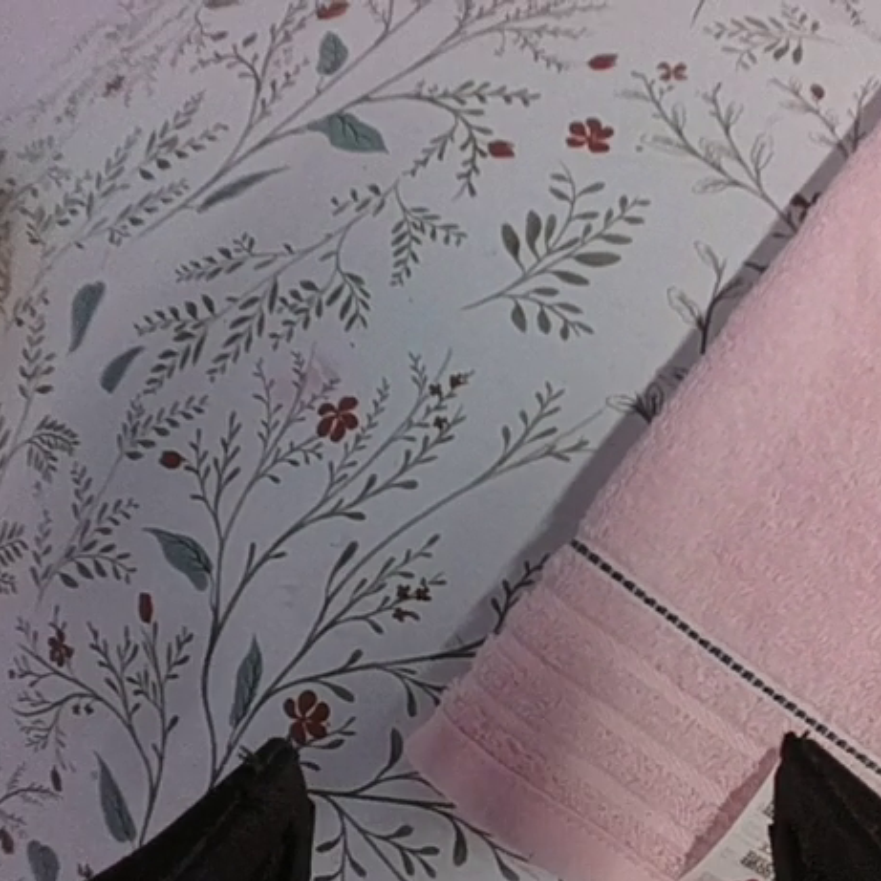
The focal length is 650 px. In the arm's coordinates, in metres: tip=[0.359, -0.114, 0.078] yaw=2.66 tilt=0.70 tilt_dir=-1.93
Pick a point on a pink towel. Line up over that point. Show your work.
Pink towel: at (857, 539)
Spot straight below the gripper: (569, 710)
Gap right in the picture ~ 0.082 m
Gap up in the picture ~ 0.043 m
Picture right, in the arm's axes = (cos(yaw), sin(yaw)) = (cos(2.66), sin(2.66)) = (-0.886, 0.463)
Picture up, in the arm's axes = (-sin(yaw), cos(yaw)) = (-0.463, -0.886)
Move = gap right * picture right + gap up * picture up = 0.082 * (-0.886, 0.463) + 0.043 * (-0.463, -0.886) = (-0.093, 0.000) m
Goal = tip + move = (0.359, -0.114) + (-0.093, 0.000) = (0.266, -0.114) m
Length of the move = sqrt((-0.093)**2 + 0.000**2) = 0.093 m
Already lined up (within 0.02 m)? 0.093 >= 0.02, so no
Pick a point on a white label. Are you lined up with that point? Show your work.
White label: at (732, 878)
Spot straight below the gripper: (569, 710)
Gap right in the picture ~ 0.046 m
Gap up in the picture ~ -0.052 m
Picture right, in the arm's axes = (cos(yaw), sin(yaw)) = (cos(2.66), sin(2.66)) = (-0.886, 0.463)
Picture up, in the arm's axes = (-sin(yaw), cos(yaw)) = (-0.463, -0.886)
Move = gap right * picture right + gap up * picture up = 0.046 * (-0.886, 0.463) + (-0.052) * (-0.463, -0.886) = (-0.017, 0.067) m
Goal = tip + move = (0.359, -0.114) + (-0.017, 0.067) = (0.342, -0.047) m
Length of the move = sqrt((-0.017)**2 + 0.067**2) = 0.069 m
Lined up (within 0.02 m)? 0.069 >= 0.02, so no
